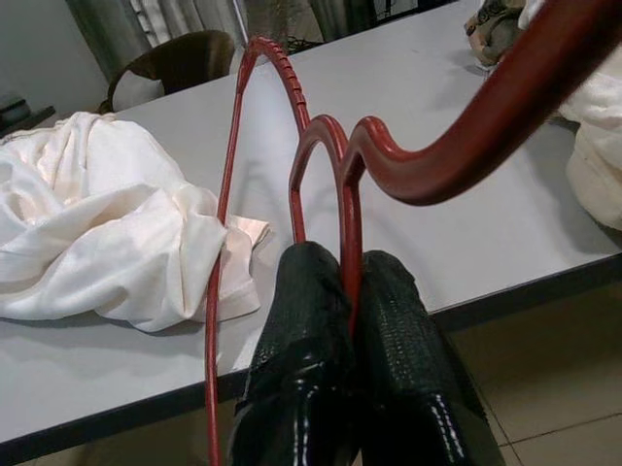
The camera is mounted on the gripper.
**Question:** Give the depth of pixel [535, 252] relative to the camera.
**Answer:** 18.9 centimeters.

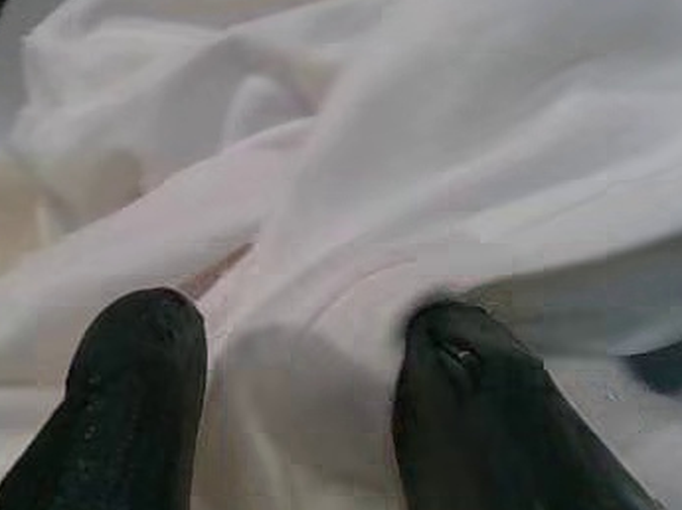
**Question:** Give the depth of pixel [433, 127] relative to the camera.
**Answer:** 13.5 centimeters.

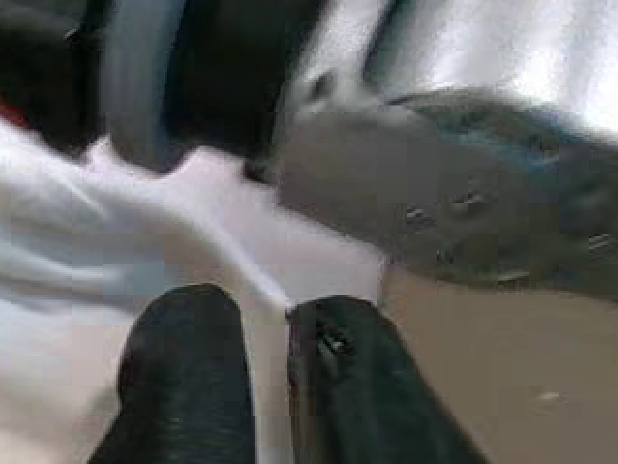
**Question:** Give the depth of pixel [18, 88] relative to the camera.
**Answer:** 14.9 centimeters.

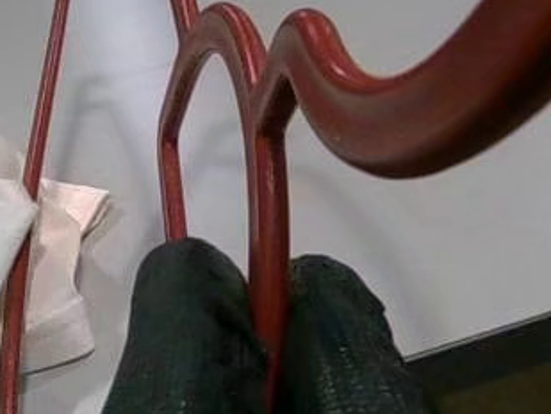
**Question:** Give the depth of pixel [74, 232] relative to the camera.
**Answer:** 20.3 centimeters.

